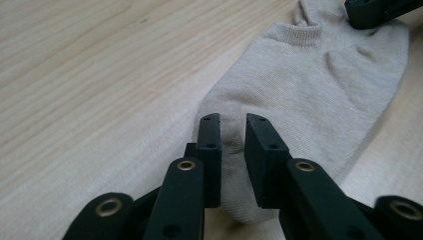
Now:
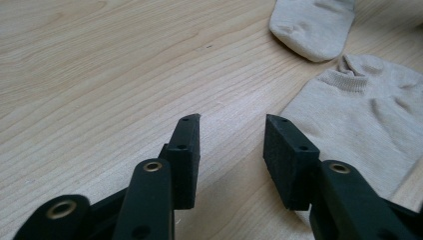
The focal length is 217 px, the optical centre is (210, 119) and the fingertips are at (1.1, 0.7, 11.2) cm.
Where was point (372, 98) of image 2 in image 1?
[327, 51]
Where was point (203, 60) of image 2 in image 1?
[135, 39]
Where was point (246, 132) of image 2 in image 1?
[190, 120]
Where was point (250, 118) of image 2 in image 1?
[193, 105]
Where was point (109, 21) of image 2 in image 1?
[17, 3]
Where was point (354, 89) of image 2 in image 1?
[306, 43]
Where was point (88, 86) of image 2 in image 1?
out of view
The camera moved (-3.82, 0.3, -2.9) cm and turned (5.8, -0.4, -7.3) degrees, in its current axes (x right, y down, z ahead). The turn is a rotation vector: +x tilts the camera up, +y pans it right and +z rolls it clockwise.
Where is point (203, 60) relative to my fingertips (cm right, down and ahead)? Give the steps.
Same point in image 1: (135, 39)
Lens distortion: small
Corrected for the turn = (135, 39) rotated by (-5.8, 0.4, 7.3) degrees = (148, 55)
Disparity in x = 148 - 203 = -55 px
Pixels from centre = 148 - 210 = -62 px
Depth = (focal length * move right - pixels from centre * move ahead) / disparity = (217 * (-3.82) - (-62) * (-2.9)) / (-55) = (-828.94 - 179.8) / (-55) = -1008.74 / (-55) = 18.3 cm
Right of the camera = (x - centre x) * depth / focal length = (203 - 210) * 18.3 / 217 = -0.6 cm
Down from the camera = (y - centre y) * depth / focal length = (60 - 119) * 18.3 / 217 = -5.0 cm
Offset = (right, down, depth) - fingertips = (-0.6, -5.0, 18.3) - (1.1, 0.7, 11.2) = (-1.7, -5.7, 7.1) cm
Between the fingers? no
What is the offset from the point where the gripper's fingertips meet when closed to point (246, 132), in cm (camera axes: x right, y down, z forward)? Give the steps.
Same point in image 1: (190, 120)
Lens distortion: small
Corrected for the turn = (190, 120) rotated by (-5.8, 0.4, 7.3) degrees = (190, 140)
Disparity in x = 190 - 246 = -56 px
Pixels from centre = 190 - 210 = -20 px
Depth = (focal length * move right - pixels from centre * move ahead) / disparity = (217 * (-3.82) - (-20) * (-2.9)) / (-56) = (-828.94 - 58) / (-56) = -886.94 / (-56) = 15.8 cm
Right of the camera = (x - centre x) * depth / focal length = (246 - 210) * 15.8 / 217 = 2.6 cm
Down from the camera = (y - centre y) * depth / focal length = (132 - 119) * 15.8 / 217 = 0.9 cm
Offset = (right, down, depth) - fingertips = (2.6, 0.9, 15.8) - (1.1, 0.7, 11.2) = (1.5, 0.2, 4.6) cm
Between the fingers? no
